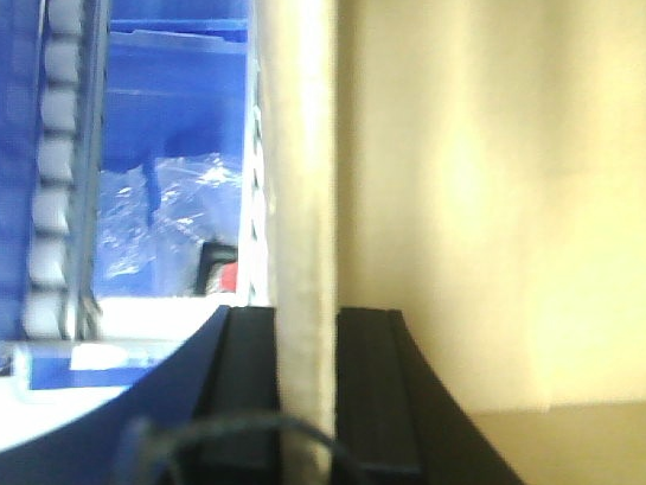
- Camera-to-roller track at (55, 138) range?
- Maybe 40.7cm.
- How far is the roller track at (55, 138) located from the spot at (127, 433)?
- Best guess: 38.6cm.
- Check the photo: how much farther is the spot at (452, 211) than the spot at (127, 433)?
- My estimate is 21.5cm.
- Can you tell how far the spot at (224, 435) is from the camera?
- Depth: 8.0cm.
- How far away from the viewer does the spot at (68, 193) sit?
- 40.6cm.
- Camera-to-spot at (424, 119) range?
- Roughly 28.6cm.
